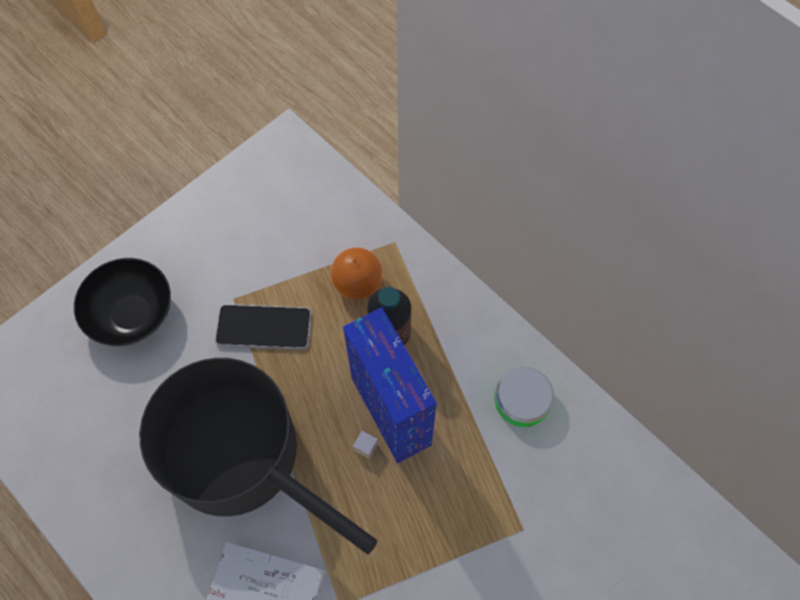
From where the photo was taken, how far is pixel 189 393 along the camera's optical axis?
1.230m

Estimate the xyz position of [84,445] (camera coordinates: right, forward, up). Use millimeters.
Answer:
(-462, 1236, -213)

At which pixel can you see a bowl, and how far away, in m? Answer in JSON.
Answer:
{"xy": [122, 302], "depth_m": 1.326}

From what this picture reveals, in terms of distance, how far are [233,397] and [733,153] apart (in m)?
0.785

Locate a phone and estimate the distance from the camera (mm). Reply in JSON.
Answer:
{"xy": [263, 327], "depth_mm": 1302}

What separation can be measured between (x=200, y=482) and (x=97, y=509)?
0.149 meters

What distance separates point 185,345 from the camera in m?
1.300

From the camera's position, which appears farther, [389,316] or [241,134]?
[241,134]

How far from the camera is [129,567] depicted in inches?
45.87

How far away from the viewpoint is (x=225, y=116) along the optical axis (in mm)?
2362

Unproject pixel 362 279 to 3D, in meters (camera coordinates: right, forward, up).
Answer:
(-0.056, 1.270, 0.031)

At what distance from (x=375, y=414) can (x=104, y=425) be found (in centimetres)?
40.7

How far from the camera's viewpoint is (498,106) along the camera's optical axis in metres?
1.496

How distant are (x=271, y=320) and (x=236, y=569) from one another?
373 mm

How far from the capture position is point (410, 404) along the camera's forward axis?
1.042 metres

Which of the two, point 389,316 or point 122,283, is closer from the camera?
point 389,316

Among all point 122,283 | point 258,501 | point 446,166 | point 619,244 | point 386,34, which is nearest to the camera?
point 258,501

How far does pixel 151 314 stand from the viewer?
131.6 cm

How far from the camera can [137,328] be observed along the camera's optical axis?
130.7cm
